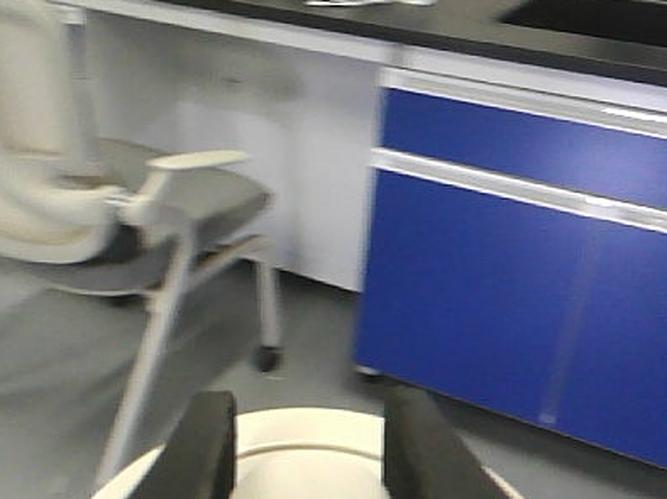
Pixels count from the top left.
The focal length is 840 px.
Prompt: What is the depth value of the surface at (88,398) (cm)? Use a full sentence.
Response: The camera is separated from the surface at (88,398) by 168.6 centimetres.

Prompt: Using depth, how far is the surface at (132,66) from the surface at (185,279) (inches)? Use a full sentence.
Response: The actual distance between the surface at (132,66) and the surface at (185,279) is close to 34.9 inches.

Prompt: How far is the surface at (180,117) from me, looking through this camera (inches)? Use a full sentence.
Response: Relative to the camera, the surface at (180,117) sits at a depth of 82.9 inches.

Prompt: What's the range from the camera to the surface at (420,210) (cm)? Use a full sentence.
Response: The range from the camera to the surface at (420,210) is 149.9 centimetres.

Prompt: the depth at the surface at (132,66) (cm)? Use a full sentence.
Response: Relative to the camera, the surface at (132,66) sits at a depth of 207.3 centimetres.

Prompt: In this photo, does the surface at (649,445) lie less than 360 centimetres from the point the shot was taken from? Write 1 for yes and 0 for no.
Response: 1

